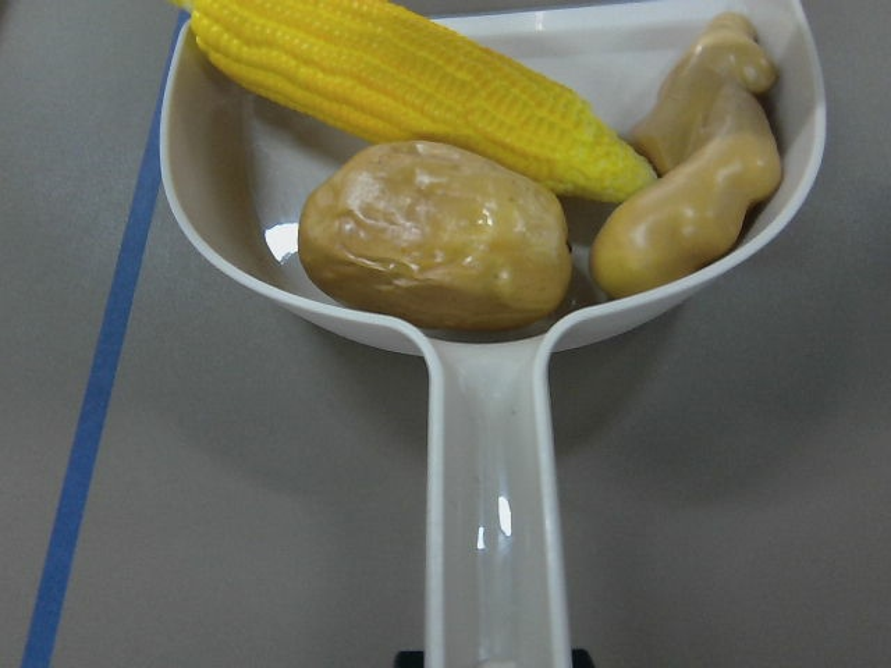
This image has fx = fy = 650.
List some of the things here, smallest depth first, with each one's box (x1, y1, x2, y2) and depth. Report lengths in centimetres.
brown toy potato: [298, 141, 571, 330]; 19.2 cm
yellow toy corn: [174, 0, 654, 202]; 21.3 cm

